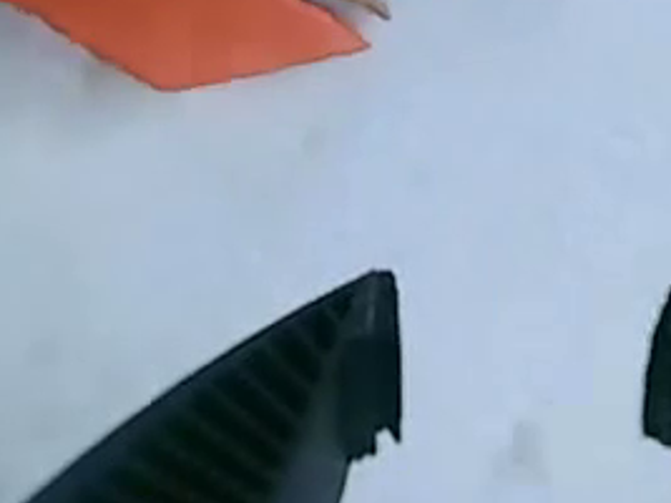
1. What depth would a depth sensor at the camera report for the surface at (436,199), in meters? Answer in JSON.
{"value_m": 0.197}
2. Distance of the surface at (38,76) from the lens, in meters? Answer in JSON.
{"value_m": 0.183}
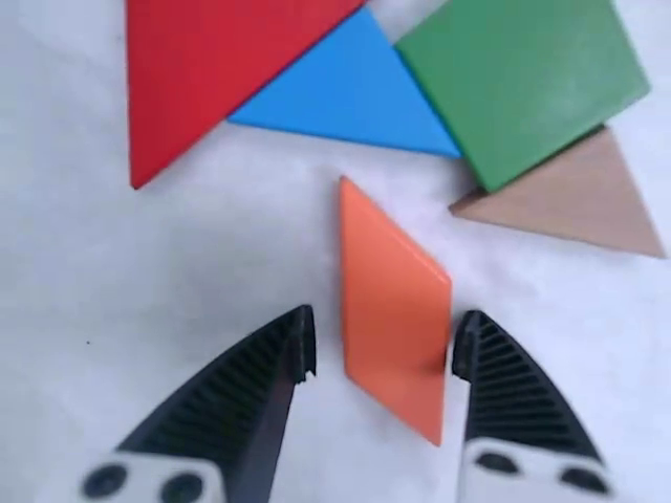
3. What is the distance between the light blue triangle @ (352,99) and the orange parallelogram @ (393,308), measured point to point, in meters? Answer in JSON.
{"value_m": 0.045}
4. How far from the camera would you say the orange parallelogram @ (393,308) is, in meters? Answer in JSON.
{"value_m": 0.104}
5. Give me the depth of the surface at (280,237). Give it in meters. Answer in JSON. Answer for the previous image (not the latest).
{"value_m": 0.196}
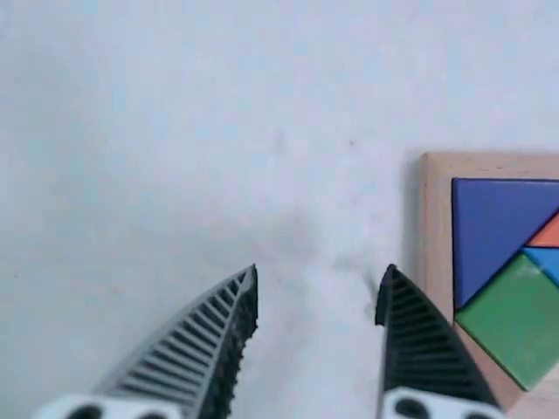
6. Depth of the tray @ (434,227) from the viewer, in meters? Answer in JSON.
{"value_m": 0.155}
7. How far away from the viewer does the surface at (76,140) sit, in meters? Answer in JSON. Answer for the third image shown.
{"value_m": 0.170}
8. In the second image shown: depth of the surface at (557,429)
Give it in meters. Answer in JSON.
{"value_m": 0.081}
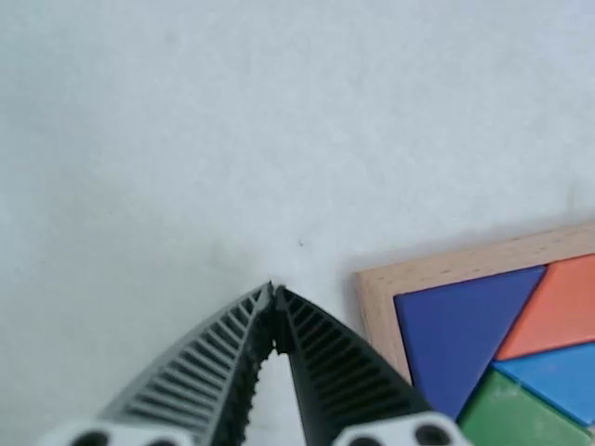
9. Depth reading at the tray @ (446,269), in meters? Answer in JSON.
{"value_m": 0.138}
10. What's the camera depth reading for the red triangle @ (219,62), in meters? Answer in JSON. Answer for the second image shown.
{"value_m": 0.083}
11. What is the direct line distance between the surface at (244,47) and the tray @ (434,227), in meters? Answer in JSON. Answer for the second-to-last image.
{"value_m": 0.108}
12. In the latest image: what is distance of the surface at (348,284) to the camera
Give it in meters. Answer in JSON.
{"value_m": 0.144}
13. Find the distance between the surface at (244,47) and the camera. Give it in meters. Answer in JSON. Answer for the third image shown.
{"value_m": 0.167}
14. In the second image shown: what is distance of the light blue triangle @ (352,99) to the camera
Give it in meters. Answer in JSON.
{"value_m": 0.083}
